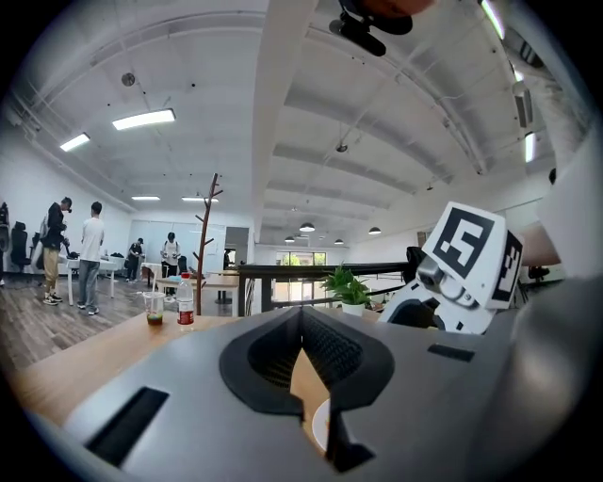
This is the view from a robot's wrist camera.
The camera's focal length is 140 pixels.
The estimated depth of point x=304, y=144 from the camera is 3104 millimetres.
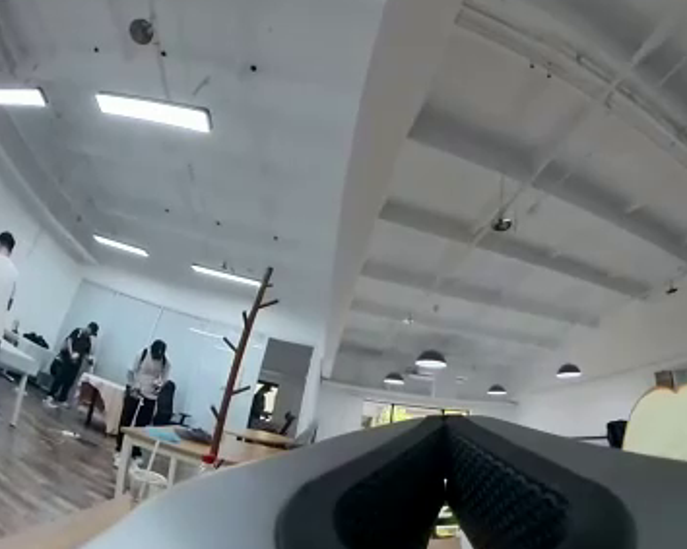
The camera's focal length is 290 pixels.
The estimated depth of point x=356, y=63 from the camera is 2301 millimetres.
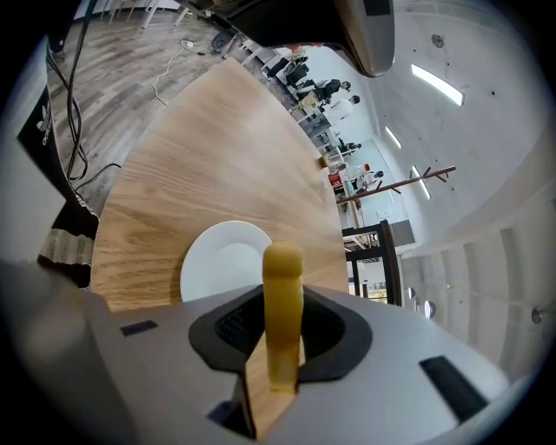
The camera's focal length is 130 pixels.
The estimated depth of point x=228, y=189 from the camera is 190 millimetres.
